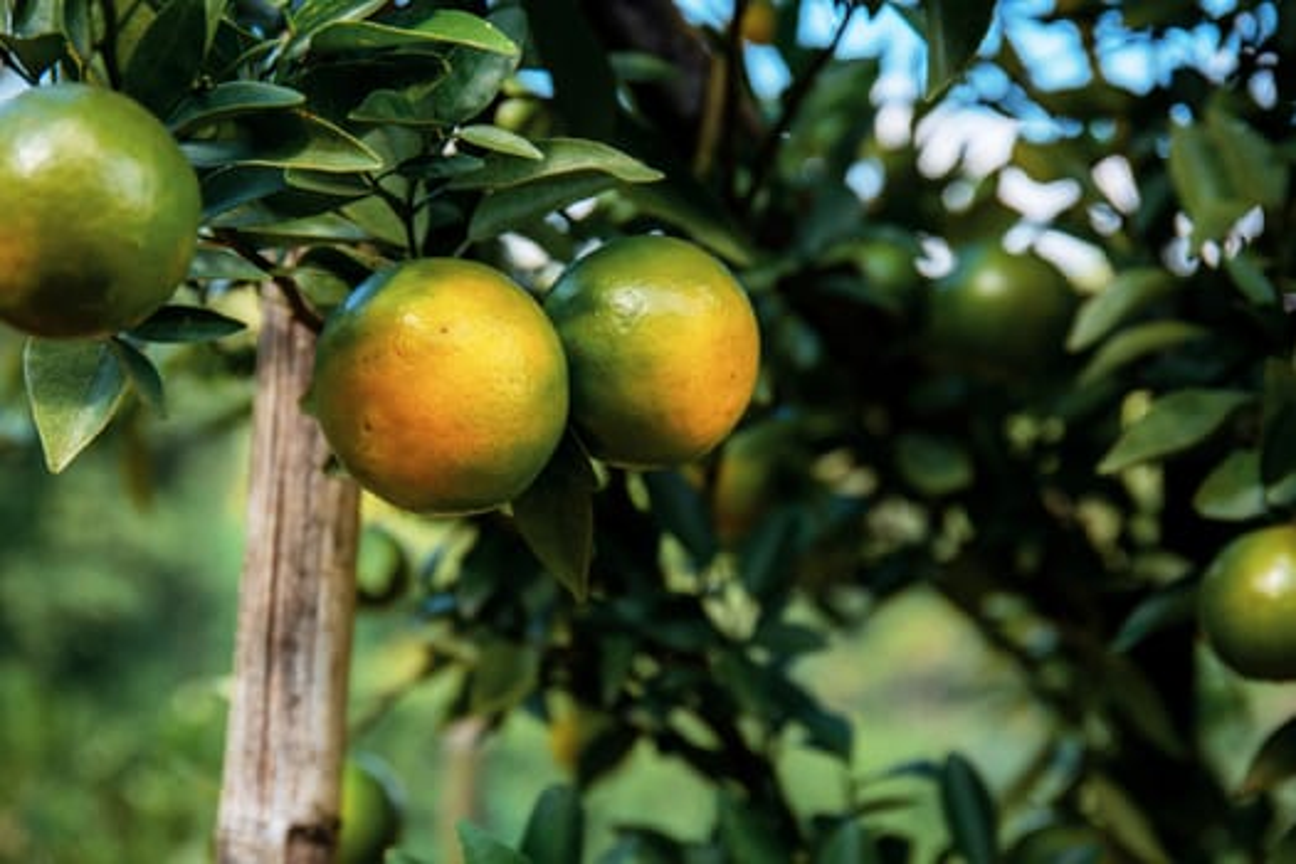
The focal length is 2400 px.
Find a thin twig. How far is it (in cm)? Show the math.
Position in the image: (277, 280)
Endpoints: (225, 230), (322, 329)
Apparent span = √((322 − 225)² + (329 − 230)²) = 139 px
Real span ≈ 3.9 cm
Depth = focal length × real span ÷ apparent span = 2400 × 3.9 ÷ 139 = 67.3 cm
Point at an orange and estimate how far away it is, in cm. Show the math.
Position in the image: (440, 386)
Endpoints: (354, 292), (529, 485)
Apparent span = √((529 − 354)² + (485 − 292)²) = 261 px
Real span ≈ 6.5 cm
Depth = focal length × real span ÷ apparent span = 2400 × 6.5 ÷ 261 = 59.8 cm
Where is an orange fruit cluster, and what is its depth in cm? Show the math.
Position in the image: (529, 371)
Endpoints: (317, 406), (756, 332)
Apparent span = √((756 − 317)² + (406 − 332)²) = 445 px
Real span ≈ 11.2 cm
Depth = focal length × real span ÷ apparent span = 2400 × 11.2 ÷ 445 = 60.4 cm
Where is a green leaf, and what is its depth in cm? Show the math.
Position in the image: (556, 166)
Endpoints: (455, 178), (657, 171)
Apparent span = √((657 − 455)² + (178 − 171)²) = 202 px
Real span ≈ 5.1 cm
Depth = focal length × real span ÷ apparent span = 2400 × 5.1 ÷ 202 = 60.6 cm
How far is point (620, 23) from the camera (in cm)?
90.2
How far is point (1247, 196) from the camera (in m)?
0.823
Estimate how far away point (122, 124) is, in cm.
53.0
